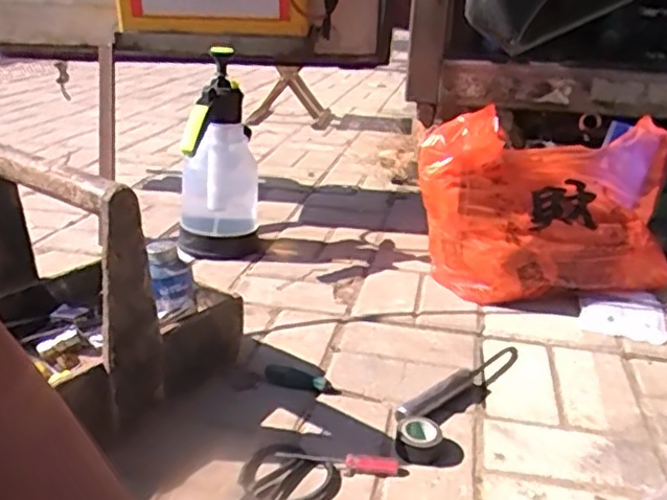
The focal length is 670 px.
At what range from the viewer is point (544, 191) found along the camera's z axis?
106.1 centimetres

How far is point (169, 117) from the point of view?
2.343m

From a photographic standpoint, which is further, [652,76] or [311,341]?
[652,76]

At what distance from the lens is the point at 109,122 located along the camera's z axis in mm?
1259

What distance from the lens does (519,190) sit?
3.469ft

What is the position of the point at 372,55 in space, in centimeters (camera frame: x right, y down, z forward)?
(8.5, -41.9, 145.2)

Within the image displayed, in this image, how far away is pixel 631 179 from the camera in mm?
1157

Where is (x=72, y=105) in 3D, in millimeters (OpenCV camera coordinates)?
(-902, -501, 2326)

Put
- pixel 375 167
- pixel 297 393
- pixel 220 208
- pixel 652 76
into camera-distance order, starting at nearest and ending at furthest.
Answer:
pixel 297 393 → pixel 220 208 → pixel 652 76 → pixel 375 167

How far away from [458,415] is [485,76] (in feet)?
3.482

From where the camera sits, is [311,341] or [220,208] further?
[220,208]

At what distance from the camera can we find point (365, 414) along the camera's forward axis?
79.0cm

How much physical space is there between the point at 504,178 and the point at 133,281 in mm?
625

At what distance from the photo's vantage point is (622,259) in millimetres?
1089

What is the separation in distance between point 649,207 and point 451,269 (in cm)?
42.0

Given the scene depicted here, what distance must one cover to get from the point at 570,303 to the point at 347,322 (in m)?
0.363

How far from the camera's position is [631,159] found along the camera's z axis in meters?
1.176

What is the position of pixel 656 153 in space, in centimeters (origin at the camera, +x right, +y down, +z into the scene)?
(55.9, -16.8, 116.6)

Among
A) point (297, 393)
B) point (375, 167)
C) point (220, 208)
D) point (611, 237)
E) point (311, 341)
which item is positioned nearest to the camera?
point (297, 393)

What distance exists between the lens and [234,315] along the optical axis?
0.846 meters

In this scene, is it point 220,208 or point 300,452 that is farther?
point 220,208

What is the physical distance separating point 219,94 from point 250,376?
524mm

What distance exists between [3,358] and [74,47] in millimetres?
1331
